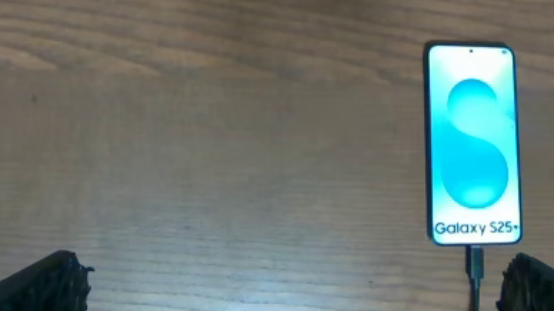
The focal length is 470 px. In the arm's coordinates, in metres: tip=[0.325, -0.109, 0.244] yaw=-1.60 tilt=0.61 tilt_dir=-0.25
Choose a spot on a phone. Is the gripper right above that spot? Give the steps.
Phone: pixel (470, 67)
Where the gripper would land: (241, 208)
Error right in the image ≈ 0.177 m
Error up in the image ≈ 0.112 m
Image right, in the arm's axes = (cos(yaw), sin(yaw)) = (cos(-1.60), sin(-1.60)) = (-0.029, -1.000)
Image up, in the arm's axes = (-sin(yaw), cos(yaw)) = (1.000, -0.029)
Move = error right × image right + error up × image up = 0.177 × (-0.029, -1.000) + 0.112 × (1.000, -0.029) = (0.107, -0.180) m
Goal = tip + move = (0.325, -0.109) + (0.107, -0.180) = (0.432, -0.289) m
Length of the move = √(0.107² + (-0.180)²) = 0.209 m
Lined up (within 0.02 m)? 0.209 ≥ 0.02, so no
